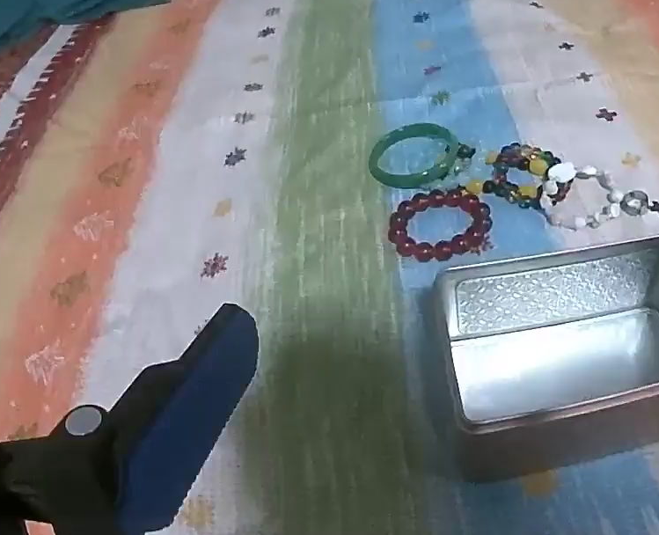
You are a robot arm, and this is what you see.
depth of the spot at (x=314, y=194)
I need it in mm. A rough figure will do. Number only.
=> 420
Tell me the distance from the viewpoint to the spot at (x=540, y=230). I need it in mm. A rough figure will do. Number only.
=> 361
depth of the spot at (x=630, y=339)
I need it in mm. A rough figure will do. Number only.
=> 282
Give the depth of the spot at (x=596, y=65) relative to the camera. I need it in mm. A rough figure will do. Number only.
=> 461
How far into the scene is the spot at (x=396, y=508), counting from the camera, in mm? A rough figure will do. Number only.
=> 259
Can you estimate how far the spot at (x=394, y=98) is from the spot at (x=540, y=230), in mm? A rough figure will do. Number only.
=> 206
